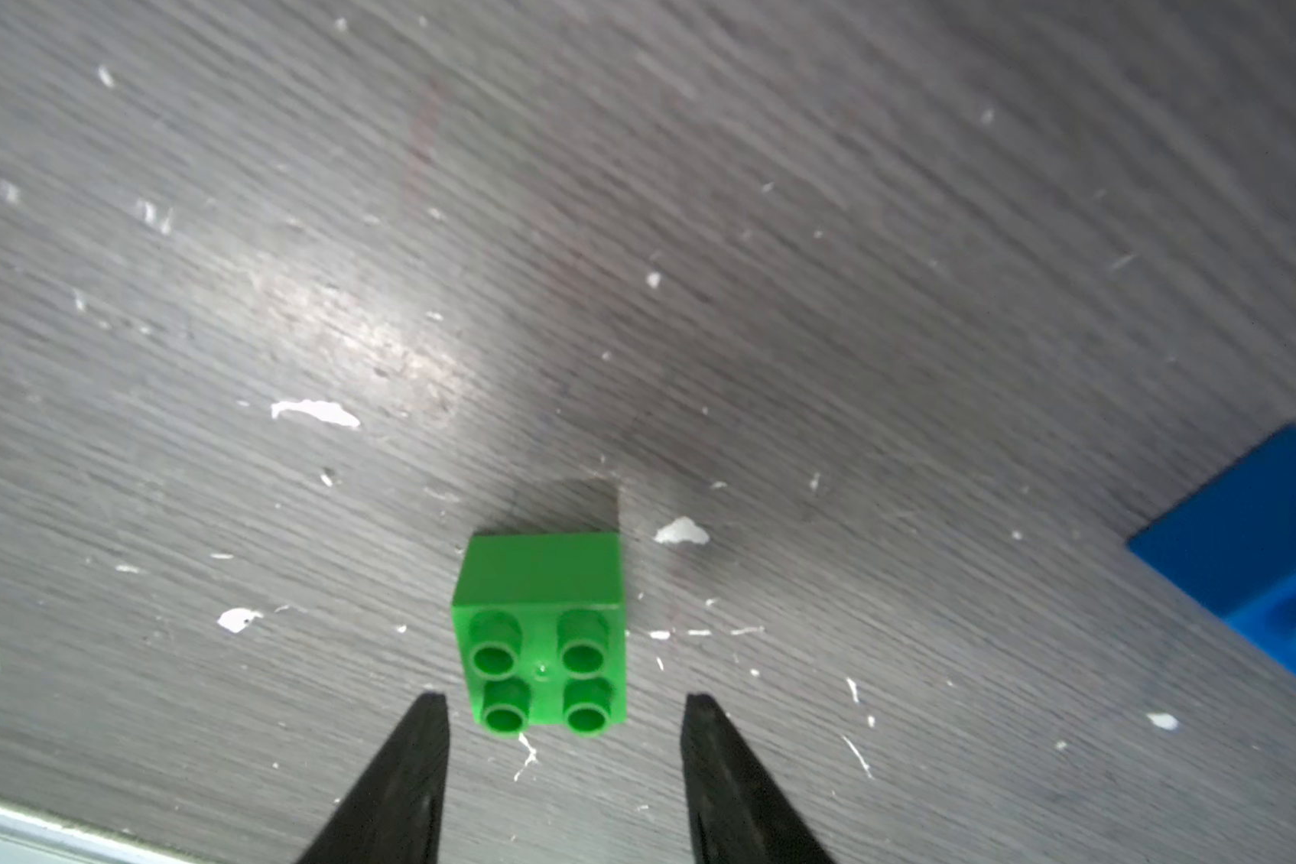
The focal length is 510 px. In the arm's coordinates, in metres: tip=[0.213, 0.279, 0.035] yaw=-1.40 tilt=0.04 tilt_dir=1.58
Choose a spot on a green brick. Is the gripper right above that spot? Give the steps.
Green brick: at (540, 588)
Where the gripper would land: (585, 710)
Gap right in the image ≈ -0.010 m
Gap up in the image ≈ 0.021 m
Image right, in the arm's axes = (cos(yaw), sin(yaw)) = (cos(-1.40), sin(-1.40)) = (0.170, -0.985)
Image up, in the arm's axes = (-sin(yaw), cos(yaw)) = (0.985, 0.170)
Move = gap right × image right + gap up × image up = -0.010 × (0.170, -0.985) + 0.021 × (0.985, 0.170) = (0.019, 0.013) m
New position = tip + move = (0.213, 0.279) + (0.019, 0.013) = (0.232, 0.292) m
Length of the move = √(0.019² + 0.013²) = 0.023 m
Lined up (within 0.02 m)? 0.023 ≥ 0.02, so no
